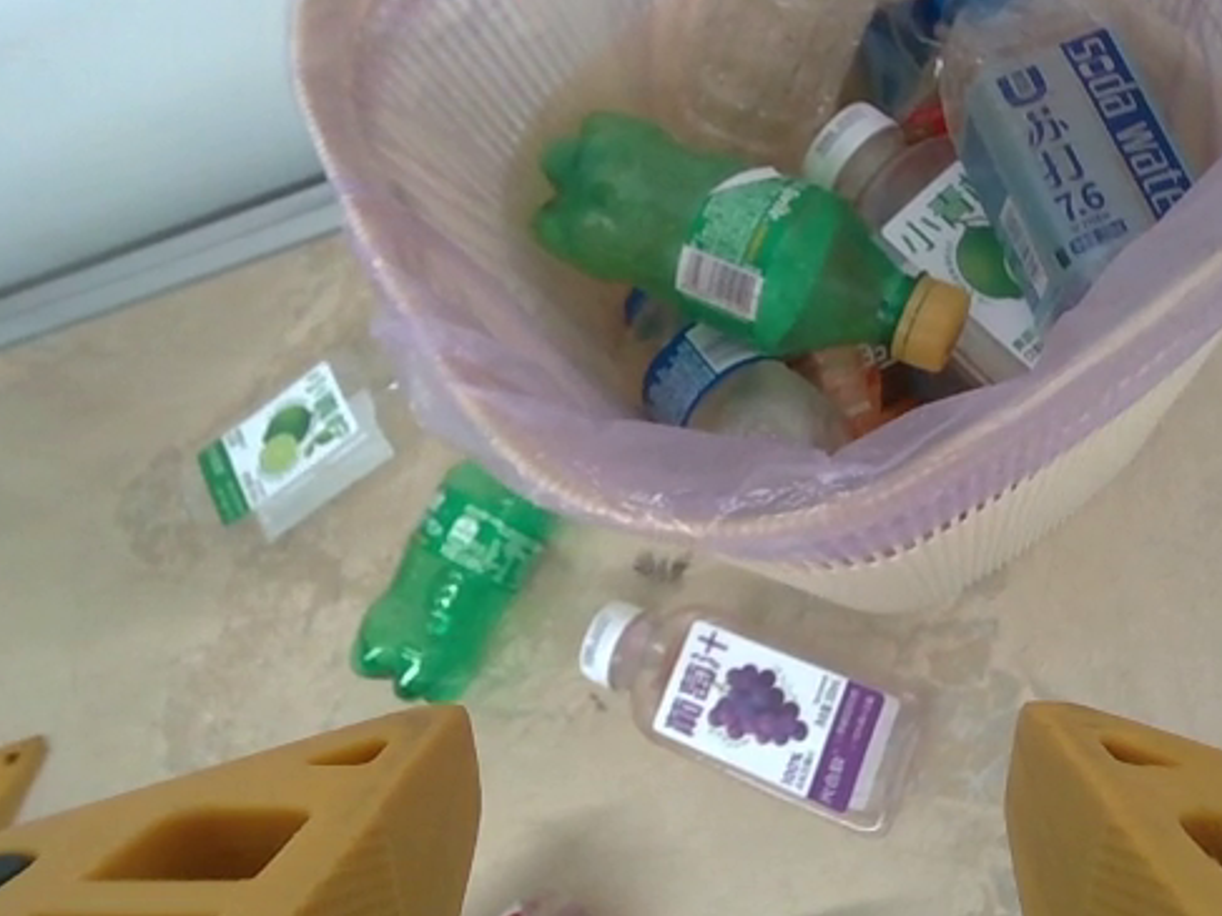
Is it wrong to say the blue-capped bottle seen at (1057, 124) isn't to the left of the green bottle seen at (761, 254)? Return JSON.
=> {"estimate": "no"}
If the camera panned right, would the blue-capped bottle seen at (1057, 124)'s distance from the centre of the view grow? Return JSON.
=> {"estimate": "no"}
